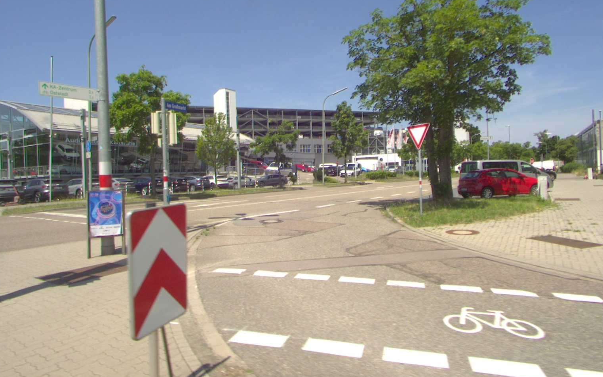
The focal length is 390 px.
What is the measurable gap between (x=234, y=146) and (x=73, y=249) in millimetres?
26875

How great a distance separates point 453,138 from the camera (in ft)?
47.7

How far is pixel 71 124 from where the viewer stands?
133 ft

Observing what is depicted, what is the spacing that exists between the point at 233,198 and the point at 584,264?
801 inches

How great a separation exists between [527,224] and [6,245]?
42.9ft

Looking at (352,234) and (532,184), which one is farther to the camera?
(532,184)

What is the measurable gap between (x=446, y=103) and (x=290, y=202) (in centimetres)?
1061

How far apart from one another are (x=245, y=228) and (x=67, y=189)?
2034 cm

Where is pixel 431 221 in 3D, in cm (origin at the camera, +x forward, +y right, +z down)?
(1163, 382, 92)

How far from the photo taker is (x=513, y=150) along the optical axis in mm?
70898

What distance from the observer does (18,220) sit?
14261mm

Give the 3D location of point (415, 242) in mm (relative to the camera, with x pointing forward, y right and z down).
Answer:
(8860, 2542, 1163)

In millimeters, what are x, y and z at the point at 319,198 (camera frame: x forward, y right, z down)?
(24071, 1088, 579)

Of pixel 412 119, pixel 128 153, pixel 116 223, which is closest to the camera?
pixel 116 223

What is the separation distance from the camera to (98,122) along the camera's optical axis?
152 feet

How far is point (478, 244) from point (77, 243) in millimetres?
9029

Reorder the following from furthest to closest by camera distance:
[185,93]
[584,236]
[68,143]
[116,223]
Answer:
[68,143] → [185,93] → [584,236] → [116,223]

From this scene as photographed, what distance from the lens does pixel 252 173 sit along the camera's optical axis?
51528mm

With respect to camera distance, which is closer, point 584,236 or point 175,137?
point 584,236

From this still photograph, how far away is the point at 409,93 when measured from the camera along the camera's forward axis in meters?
15.4

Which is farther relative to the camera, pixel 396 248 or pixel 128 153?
pixel 128 153

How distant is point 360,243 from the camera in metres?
8.83

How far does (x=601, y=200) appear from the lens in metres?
16.3
